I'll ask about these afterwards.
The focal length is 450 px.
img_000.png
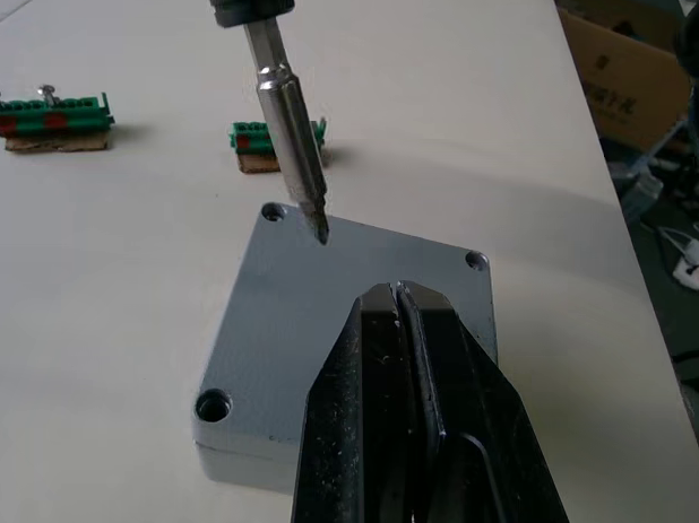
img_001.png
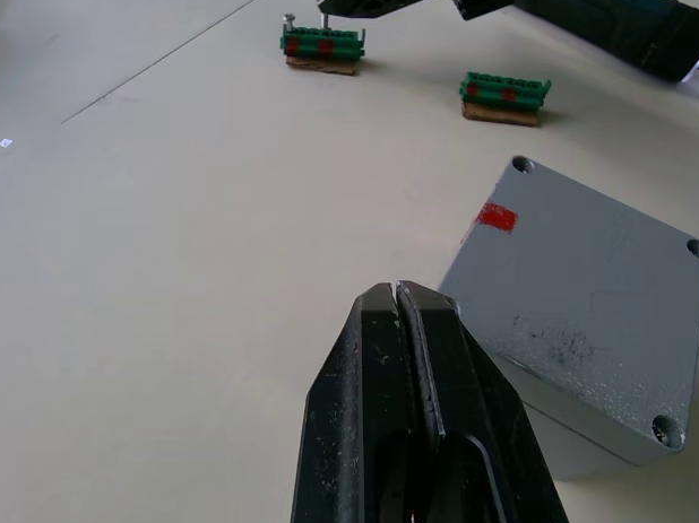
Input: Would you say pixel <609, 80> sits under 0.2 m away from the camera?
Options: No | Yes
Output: No
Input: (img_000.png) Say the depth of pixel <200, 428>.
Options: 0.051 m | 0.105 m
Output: 0.105 m
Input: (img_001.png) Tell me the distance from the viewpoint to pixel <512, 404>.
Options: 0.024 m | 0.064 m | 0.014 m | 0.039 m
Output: 0.064 m
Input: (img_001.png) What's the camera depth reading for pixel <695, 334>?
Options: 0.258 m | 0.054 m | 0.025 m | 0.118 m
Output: 0.118 m
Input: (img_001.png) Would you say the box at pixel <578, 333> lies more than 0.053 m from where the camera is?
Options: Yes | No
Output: Yes
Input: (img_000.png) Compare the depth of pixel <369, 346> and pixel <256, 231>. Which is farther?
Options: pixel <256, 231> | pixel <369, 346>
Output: pixel <256, 231>
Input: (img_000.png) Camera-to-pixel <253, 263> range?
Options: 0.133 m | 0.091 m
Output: 0.133 m
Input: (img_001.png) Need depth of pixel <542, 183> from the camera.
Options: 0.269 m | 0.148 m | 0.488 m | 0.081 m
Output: 0.148 m
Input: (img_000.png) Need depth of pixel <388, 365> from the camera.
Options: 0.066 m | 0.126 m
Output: 0.066 m
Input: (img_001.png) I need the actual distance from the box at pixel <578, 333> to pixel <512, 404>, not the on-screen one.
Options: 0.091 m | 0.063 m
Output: 0.063 m
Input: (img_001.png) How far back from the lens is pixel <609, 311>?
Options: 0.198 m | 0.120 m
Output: 0.120 m
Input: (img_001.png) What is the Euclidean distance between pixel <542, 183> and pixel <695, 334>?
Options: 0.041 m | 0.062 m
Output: 0.062 m
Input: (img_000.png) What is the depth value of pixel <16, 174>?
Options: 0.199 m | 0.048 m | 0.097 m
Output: 0.199 m
